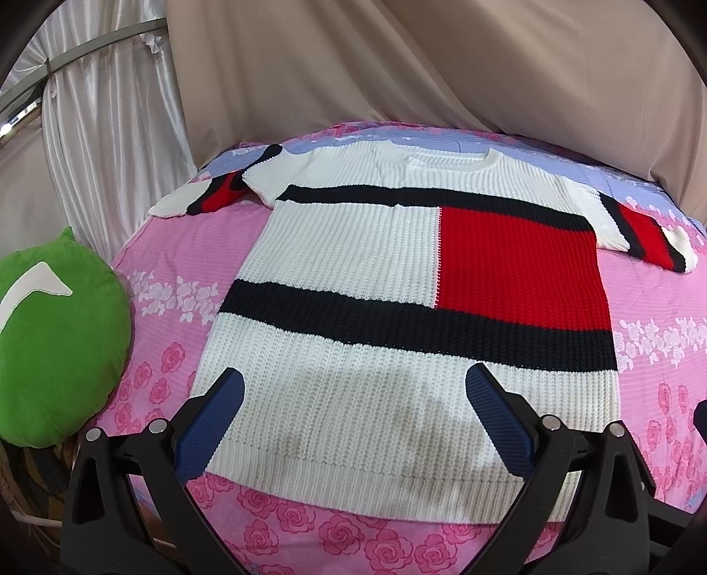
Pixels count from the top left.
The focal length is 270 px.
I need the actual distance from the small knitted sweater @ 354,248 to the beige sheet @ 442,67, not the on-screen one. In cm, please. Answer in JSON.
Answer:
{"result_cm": 48.0}
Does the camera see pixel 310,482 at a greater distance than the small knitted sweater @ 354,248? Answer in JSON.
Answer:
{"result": false}
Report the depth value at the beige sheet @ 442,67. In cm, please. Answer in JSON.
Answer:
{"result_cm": 40.6}
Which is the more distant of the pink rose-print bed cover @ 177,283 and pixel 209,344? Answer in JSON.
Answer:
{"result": "pink rose-print bed cover @ 177,283"}
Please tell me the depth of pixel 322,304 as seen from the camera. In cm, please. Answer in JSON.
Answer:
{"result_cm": 25.4}
